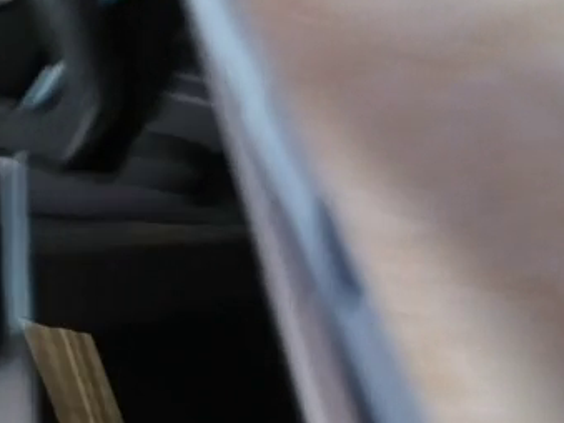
Work out how far the spot at pixel [390, 25] is from the camera's viewpoint. [cm]
roughly 48.3 centimetres

Given 90 centimetres, is the spot at pixel [346, 125] nearer the camera than that?
yes

I want to know how far the spot at pixel [554, 145] is from the camera. [cm]
roughly 35.1 centimetres

Between the spot at pixel [554, 145] and the spot at pixel [346, 125], how far is it? [cm]
roughly 12.3 centimetres

What is the depth value of the spot at pixel [425, 25]? [cm]
roughly 46.3 centimetres

Between the spot at pixel [90, 99] and the spot at pixel [306, 247], which is nearer the lens?
the spot at pixel [306, 247]

Give the depth of the spot at pixel [340, 62] relative to the camera. [cm]
roughly 48.5 centimetres

